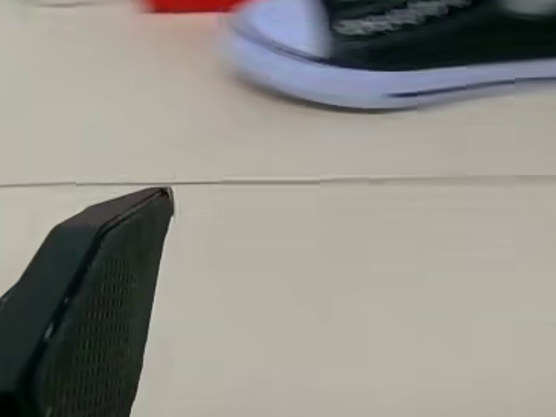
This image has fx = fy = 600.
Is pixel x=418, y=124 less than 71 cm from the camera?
Yes

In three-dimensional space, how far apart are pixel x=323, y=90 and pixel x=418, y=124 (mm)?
approx 64 mm

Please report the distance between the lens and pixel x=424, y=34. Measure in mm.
About 390 mm from the camera.

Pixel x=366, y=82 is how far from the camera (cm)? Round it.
It's 38 cm away.

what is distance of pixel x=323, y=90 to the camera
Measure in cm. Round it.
Estimated at 37 cm.

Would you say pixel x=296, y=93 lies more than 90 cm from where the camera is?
No

